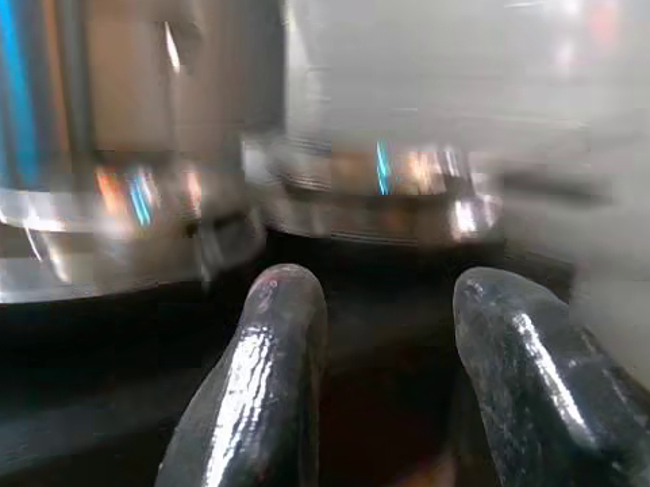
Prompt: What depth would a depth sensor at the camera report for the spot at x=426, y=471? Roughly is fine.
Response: About 32 centimeters.

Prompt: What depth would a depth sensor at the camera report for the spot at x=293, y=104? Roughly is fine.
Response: About 64 centimeters.

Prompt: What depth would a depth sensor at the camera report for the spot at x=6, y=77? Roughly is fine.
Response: About 39 centimeters.

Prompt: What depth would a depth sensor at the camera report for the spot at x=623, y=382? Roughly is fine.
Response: About 6 centimeters.

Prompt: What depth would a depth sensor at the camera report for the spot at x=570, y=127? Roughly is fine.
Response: About 40 centimeters.

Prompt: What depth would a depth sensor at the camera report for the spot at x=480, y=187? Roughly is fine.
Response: About 35 centimeters.

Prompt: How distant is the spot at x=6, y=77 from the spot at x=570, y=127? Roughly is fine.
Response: About 42 centimeters.

